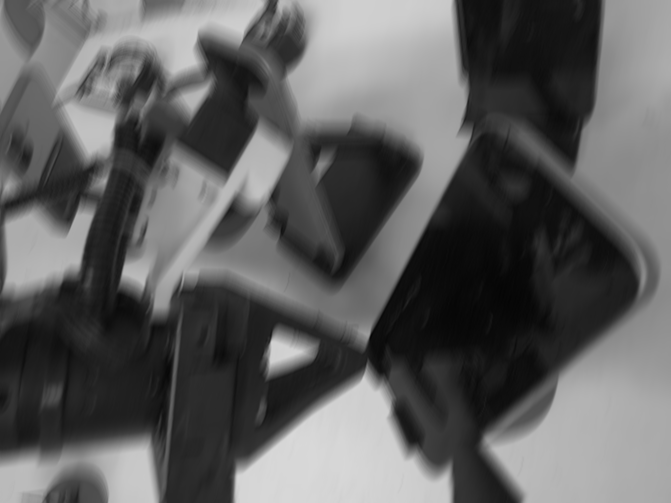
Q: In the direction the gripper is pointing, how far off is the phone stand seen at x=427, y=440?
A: 7.3 cm.
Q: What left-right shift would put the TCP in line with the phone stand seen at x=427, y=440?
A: Right by 4.2 cm.
